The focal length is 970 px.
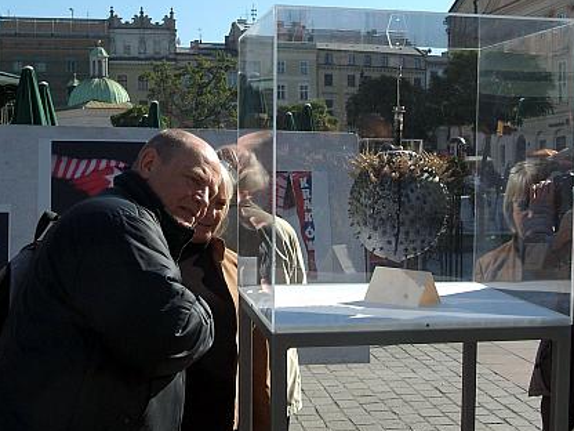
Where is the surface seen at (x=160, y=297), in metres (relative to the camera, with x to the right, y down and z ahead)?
(-0.32, 0.21, 2.52)

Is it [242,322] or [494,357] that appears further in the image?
[494,357]

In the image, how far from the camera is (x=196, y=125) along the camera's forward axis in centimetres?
706

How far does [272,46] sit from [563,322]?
39.0 inches

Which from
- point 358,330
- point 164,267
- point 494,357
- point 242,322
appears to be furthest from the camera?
point 494,357

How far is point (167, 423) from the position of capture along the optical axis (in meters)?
2.75

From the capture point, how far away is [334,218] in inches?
106

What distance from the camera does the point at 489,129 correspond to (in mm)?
2815

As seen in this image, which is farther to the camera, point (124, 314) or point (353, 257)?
point (353, 257)

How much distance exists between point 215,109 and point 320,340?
3536 millimetres

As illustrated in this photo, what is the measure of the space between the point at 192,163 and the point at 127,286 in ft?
1.95

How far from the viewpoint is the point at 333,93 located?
8.64ft

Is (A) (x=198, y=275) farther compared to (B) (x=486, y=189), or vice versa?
(A) (x=198, y=275)

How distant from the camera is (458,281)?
286 cm

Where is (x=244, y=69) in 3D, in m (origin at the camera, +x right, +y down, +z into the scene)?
(-0.13, -0.45, 3.03)

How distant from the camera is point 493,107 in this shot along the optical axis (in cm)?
282

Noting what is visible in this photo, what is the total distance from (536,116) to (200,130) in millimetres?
3719

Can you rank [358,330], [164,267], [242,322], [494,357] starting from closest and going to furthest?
1. [358,330]
2. [164,267]
3. [242,322]
4. [494,357]

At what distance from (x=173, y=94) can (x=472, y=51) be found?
55653 mm

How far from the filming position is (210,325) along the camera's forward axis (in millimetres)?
2738

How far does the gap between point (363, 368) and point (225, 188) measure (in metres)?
6.18

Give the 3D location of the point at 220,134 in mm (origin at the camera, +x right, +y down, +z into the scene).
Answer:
(-379, -462, 5624)

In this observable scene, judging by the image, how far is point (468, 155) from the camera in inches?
110
